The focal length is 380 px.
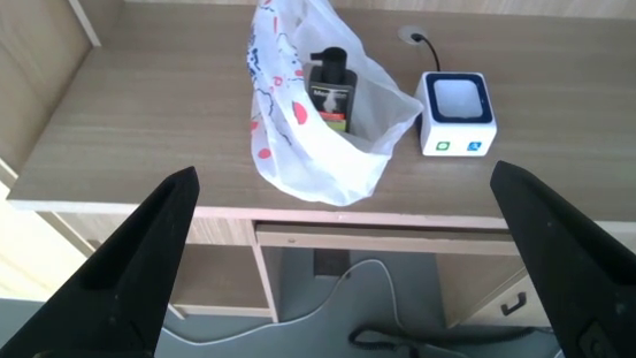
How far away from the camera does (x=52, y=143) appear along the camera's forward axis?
0.545 meters

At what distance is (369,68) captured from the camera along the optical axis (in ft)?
1.960

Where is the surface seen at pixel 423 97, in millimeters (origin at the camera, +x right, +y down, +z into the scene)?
(149, -115, 555)

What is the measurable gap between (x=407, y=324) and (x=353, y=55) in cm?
80.9

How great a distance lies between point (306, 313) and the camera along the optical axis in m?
1.105

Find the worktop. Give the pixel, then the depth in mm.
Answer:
(573, 129), 605 mm

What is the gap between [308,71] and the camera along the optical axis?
2.001 ft

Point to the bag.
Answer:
[332, 89]

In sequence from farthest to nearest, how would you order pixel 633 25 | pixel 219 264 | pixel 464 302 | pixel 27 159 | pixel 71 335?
1. pixel 219 264
2. pixel 464 302
3. pixel 633 25
4. pixel 27 159
5. pixel 71 335

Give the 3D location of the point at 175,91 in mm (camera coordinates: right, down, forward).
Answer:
(-232, -141, 619)

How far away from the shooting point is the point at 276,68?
1.564ft

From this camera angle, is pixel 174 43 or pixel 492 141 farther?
pixel 174 43

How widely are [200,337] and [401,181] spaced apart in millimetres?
816

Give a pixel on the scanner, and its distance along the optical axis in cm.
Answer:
(459, 115), 53.2 cm

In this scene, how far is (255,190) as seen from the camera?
0.509 metres

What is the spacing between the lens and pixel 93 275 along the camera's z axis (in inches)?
3.13

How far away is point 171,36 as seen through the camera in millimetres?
707

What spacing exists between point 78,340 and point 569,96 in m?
0.761

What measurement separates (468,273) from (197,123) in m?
0.746

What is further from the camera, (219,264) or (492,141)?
(219,264)
